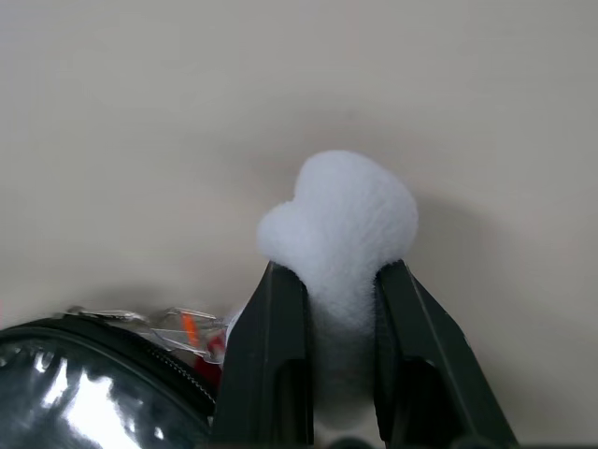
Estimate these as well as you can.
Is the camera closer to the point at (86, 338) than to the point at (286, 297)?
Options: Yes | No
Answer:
No
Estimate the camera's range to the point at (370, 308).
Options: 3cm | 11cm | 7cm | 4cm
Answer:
7cm
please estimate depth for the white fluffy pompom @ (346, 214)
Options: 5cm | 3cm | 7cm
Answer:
7cm
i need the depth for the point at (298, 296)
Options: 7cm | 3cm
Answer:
7cm
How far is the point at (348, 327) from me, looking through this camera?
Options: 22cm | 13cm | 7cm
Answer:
7cm
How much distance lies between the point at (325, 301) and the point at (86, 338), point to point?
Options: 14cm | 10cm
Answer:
10cm
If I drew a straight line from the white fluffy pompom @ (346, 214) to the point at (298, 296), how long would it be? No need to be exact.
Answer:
2cm
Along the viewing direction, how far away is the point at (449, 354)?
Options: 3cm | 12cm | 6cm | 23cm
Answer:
6cm
